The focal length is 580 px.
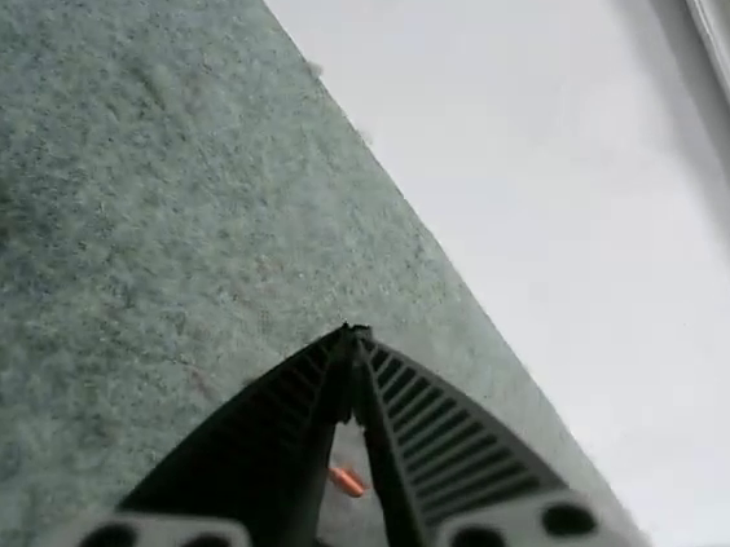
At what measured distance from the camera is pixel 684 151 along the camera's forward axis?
42.4 cm

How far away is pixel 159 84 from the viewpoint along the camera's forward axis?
0.281 metres

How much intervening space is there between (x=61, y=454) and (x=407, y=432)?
0.418ft

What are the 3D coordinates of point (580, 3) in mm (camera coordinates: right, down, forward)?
(143, -180, 383)

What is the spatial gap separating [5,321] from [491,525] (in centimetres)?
16.3

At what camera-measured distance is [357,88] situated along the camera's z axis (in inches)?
17.33

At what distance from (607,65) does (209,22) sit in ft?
0.873

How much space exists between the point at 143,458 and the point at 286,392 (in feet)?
0.380

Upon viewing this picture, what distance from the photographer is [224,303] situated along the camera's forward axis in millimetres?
260

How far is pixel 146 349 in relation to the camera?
0.713ft

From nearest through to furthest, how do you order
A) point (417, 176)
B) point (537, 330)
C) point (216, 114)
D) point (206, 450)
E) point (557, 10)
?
1. point (206, 450)
2. point (216, 114)
3. point (557, 10)
4. point (417, 176)
5. point (537, 330)

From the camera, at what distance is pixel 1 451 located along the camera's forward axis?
0.165 meters

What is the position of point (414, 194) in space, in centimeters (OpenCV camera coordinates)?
(4.1, -6.5, 48.1)

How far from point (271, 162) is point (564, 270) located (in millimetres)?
283

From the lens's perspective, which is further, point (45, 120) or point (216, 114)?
point (216, 114)

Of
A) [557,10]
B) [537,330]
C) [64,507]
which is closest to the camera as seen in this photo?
[64,507]

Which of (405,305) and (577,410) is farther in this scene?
(577,410)

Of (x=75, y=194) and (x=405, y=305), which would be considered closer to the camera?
(x=75, y=194)

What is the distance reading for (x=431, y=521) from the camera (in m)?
0.082

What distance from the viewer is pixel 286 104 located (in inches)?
14.86

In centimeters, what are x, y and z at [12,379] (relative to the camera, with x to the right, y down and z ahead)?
(-10.3, 3.1, 17.5)

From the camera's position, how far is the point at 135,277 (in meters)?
0.225

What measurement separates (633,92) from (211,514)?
16.50 inches
